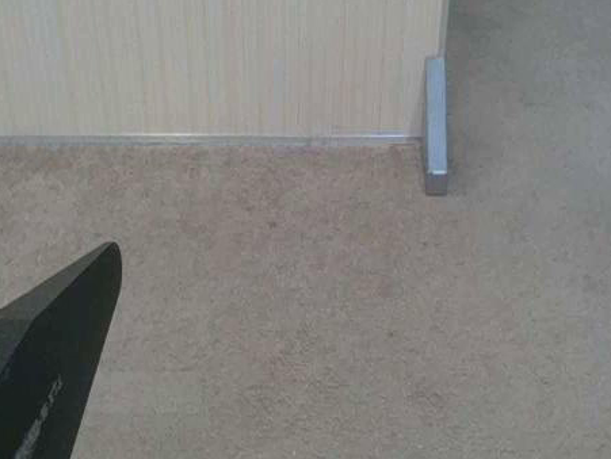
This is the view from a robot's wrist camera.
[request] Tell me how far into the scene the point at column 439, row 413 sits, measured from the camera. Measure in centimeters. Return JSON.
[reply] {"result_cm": 67.8}
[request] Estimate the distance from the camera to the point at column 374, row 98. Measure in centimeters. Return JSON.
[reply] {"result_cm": 107.2}
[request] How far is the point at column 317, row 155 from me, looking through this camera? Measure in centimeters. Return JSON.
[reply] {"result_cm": 105.7}
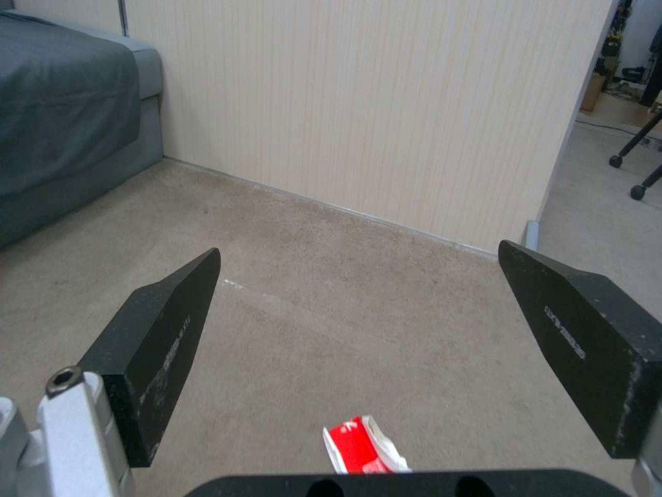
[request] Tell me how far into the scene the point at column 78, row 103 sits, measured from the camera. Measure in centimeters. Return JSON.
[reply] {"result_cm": 82.8}
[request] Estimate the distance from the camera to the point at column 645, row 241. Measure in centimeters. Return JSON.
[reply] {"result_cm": 126.2}
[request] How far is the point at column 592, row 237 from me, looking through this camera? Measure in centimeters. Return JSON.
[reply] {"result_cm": 122.3}
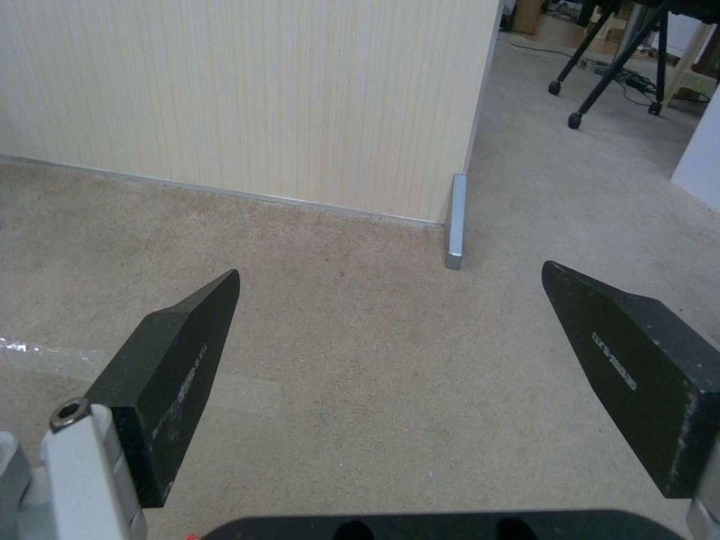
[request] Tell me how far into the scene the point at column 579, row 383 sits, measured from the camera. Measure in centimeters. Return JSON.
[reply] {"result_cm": 62.9}
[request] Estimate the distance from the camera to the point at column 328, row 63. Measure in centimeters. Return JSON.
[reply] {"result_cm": 76.7}
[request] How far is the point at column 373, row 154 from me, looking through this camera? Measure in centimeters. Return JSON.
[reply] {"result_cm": 85.5}
